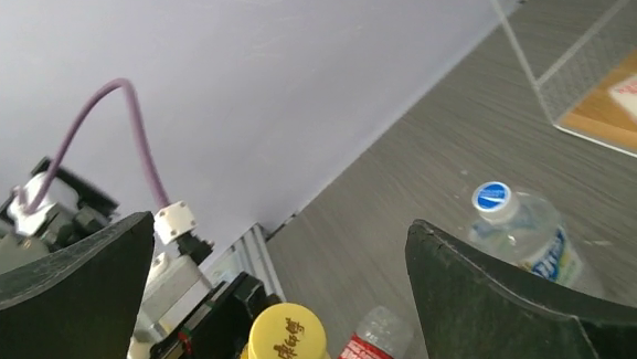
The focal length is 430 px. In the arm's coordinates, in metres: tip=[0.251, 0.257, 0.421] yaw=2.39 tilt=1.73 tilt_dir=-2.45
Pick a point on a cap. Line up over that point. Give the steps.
Cap: at (286, 337)
Going straight down, the gripper lands: below the image
Error right in the image ≈ -0.023 m
Error up in the image ≈ -0.018 m (measured in the arm's xy plane; from this camera angle, the point appears above the landing spot)
Image right, in the arm's axes = (cos(yaw), sin(yaw)) = (cos(2.39), sin(2.39)) = (-0.731, 0.683)
Image up, in the arm's axes = (-sin(yaw), cos(yaw)) = (-0.683, -0.731)
Move = error right * image right + error up * image up = -0.023 * (-0.731, 0.683) + (-0.018) * (-0.683, -0.731) = (0.029, -0.003) m
Goal = tip + move = (0.251, 0.257) + (0.029, -0.003) = (0.280, 0.254) m
Distance to move = sqrt(0.029^2 + (-0.003)^2) = 0.029 m
Lined up before the move (within 0.02 m)? 0.029 >= 0.02, so no
